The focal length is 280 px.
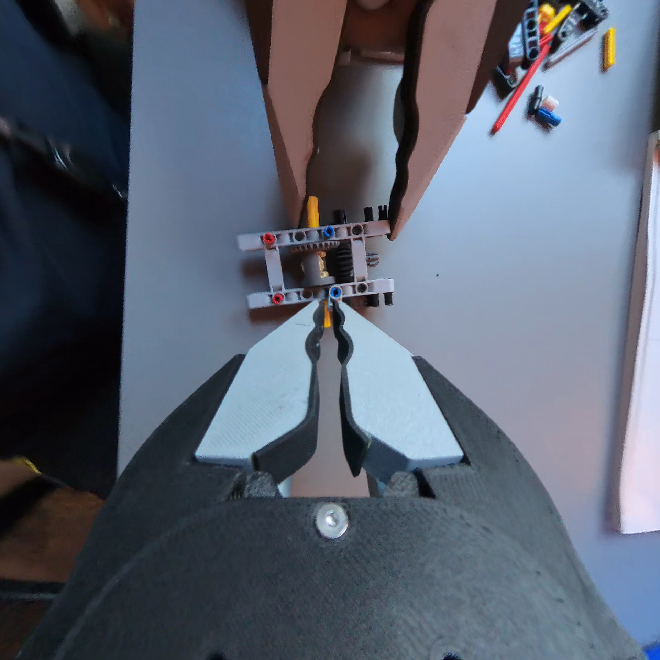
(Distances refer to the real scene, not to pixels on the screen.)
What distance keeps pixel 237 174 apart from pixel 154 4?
4.17 inches

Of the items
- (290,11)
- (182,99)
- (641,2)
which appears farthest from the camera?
(641,2)

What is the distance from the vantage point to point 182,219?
167 mm

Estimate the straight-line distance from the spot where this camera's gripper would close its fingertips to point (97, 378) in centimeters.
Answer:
23.3

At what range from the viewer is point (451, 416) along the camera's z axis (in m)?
0.074

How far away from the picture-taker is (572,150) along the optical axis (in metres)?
0.185

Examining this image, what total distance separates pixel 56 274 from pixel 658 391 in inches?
15.84

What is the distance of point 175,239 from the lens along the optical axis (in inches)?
6.58

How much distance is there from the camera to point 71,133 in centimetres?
17.8

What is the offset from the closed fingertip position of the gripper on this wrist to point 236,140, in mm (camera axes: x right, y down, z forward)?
(-56, -101, 15)

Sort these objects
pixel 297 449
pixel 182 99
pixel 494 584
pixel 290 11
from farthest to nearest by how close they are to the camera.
pixel 182 99 → pixel 290 11 → pixel 297 449 → pixel 494 584

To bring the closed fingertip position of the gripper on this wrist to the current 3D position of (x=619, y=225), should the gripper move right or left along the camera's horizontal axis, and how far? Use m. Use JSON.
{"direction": "right", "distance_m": 0.199}

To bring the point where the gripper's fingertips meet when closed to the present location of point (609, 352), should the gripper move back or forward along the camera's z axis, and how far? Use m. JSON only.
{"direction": "forward", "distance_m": 0.039}

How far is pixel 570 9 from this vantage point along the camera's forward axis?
17.8 cm

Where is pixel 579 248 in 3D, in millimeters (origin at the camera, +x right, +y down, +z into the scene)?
(169, -56, 188)

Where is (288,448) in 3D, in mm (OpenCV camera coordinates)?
(-10, 29, 68)

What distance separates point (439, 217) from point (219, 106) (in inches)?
5.96

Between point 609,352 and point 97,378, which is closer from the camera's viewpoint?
point 609,352

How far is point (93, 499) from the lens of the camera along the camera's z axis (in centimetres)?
84.2

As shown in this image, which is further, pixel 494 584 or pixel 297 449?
pixel 297 449

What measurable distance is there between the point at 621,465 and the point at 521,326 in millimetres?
119

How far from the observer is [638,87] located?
0.187 meters

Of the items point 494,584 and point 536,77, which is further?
point 536,77

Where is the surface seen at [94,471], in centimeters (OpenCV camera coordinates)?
(-21.7, 13.1, 25.5)

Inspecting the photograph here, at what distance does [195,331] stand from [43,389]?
15.4 centimetres

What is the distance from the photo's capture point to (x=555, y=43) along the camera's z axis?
177 millimetres

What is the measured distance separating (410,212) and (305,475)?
170 mm
